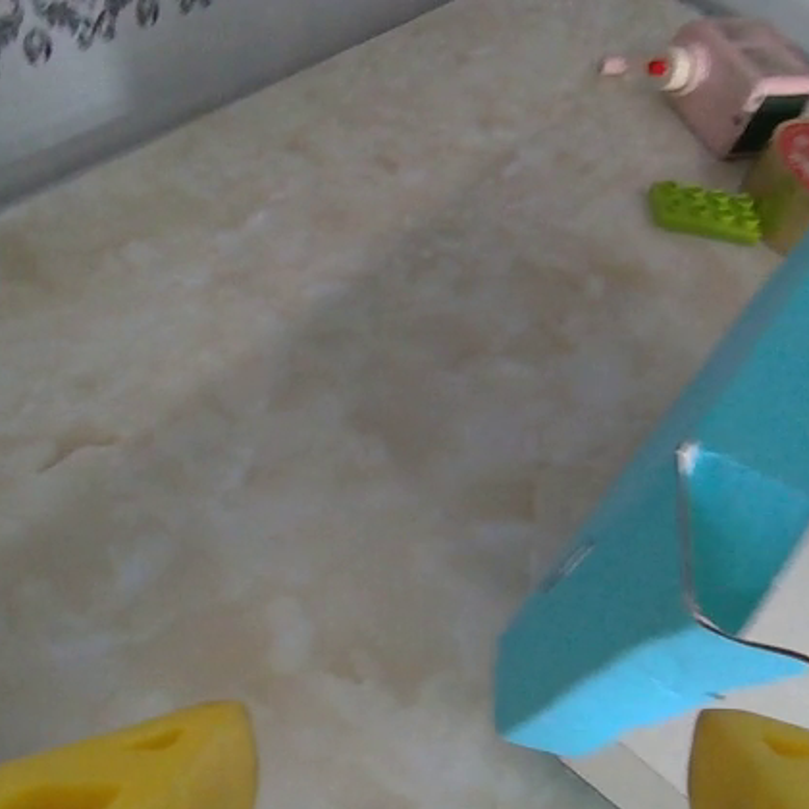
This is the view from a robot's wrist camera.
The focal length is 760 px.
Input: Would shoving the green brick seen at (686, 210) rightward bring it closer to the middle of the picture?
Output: no
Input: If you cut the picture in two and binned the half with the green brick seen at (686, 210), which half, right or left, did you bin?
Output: right
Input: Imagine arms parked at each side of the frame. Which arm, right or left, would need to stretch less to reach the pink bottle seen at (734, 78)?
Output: right
